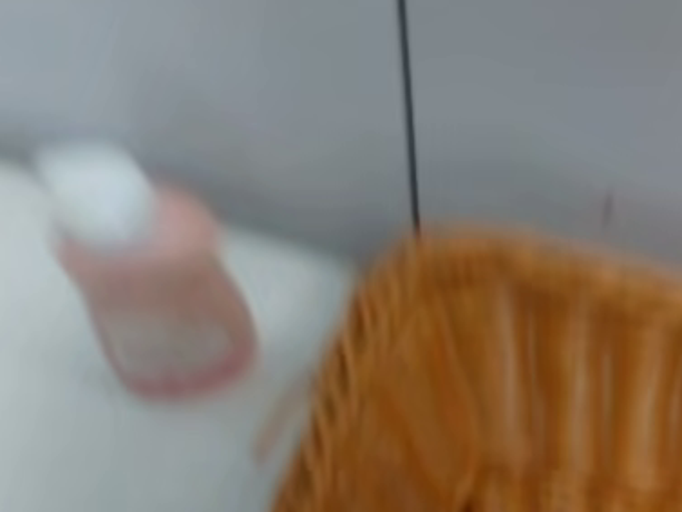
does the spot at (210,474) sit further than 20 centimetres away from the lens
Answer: Yes
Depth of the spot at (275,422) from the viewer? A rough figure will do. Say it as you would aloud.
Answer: Forty-one centimetres
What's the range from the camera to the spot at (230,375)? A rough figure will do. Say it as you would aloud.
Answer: Forty-three centimetres
